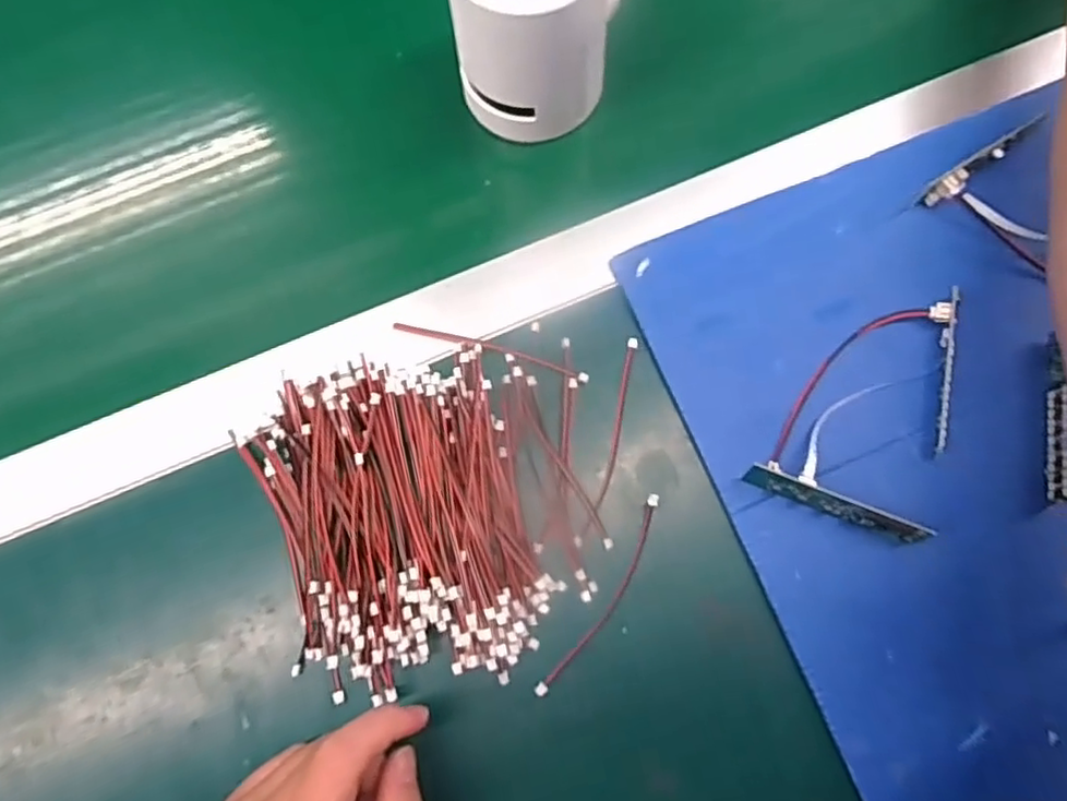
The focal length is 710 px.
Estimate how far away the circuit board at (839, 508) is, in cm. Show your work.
Endpoints: (747, 470), (926, 539)
Physical span ~ 8.9 cm
Span in the image = sqrt((926 - 747)**2 + (539 - 470)**2) = 192 px
Depth = focal length * physical span / span in the image = 710 * 8.9 / 192 = 32.9 cm
